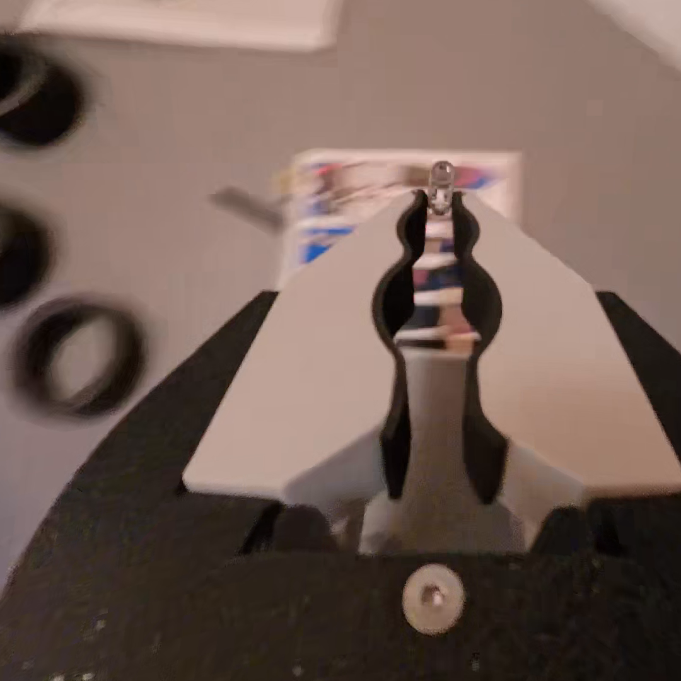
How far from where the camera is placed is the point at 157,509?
7.1cm

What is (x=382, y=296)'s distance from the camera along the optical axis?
96mm

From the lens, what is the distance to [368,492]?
0.078 metres

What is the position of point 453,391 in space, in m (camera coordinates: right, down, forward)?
(0.041, 0.017, 0.180)

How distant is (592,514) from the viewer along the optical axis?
62mm

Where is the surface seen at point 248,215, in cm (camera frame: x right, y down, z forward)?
(-3.4, -5.1, 20.4)

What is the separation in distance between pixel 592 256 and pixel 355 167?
0.320ft

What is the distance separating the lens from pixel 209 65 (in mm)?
215

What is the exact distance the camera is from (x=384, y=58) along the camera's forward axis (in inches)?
7.70

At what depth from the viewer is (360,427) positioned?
7.5 cm

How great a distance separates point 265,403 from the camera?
8.1 centimetres

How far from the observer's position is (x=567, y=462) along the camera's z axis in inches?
2.60

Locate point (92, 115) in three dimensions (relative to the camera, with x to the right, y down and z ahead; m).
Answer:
(-0.102, -0.098, 0.225)
